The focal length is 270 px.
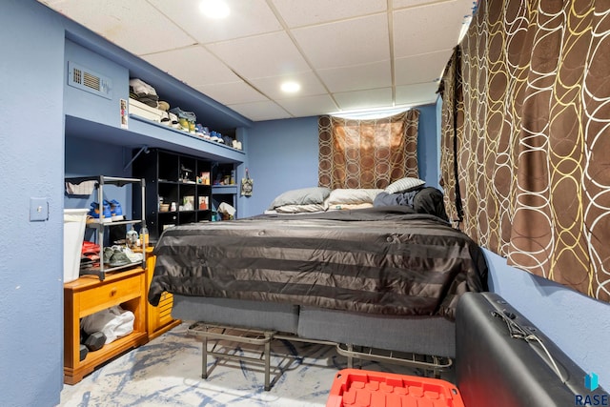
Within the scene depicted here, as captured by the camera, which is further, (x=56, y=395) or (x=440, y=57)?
(x=440, y=57)

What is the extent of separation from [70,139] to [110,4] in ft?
4.32

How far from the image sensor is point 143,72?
223 centimetres

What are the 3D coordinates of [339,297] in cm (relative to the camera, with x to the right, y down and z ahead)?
(18, 49, 138)

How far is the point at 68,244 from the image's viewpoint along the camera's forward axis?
170 centimetres

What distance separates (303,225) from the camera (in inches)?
68.1

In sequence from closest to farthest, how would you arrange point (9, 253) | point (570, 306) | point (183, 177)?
point (570, 306), point (9, 253), point (183, 177)

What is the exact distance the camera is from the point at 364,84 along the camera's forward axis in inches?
103

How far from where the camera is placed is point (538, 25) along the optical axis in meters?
0.80

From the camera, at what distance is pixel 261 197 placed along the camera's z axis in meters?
3.93

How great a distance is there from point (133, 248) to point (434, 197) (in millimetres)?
2821

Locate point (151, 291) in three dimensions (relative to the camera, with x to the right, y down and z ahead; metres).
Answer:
(-0.99, 0.56, 1.72)

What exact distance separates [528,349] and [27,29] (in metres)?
2.53

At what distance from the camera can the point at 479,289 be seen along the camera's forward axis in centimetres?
122

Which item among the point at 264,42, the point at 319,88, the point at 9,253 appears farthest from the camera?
the point at 319,88

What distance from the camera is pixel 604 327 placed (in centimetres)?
58

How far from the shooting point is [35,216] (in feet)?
4.75

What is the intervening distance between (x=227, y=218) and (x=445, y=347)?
10.8 ft

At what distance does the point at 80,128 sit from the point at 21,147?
71 cm

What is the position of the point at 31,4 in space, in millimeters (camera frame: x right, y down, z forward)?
(-1459, -1064, 1428)

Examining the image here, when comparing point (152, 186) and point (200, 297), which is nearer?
point (200, 297)

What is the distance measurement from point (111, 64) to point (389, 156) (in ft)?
9.36
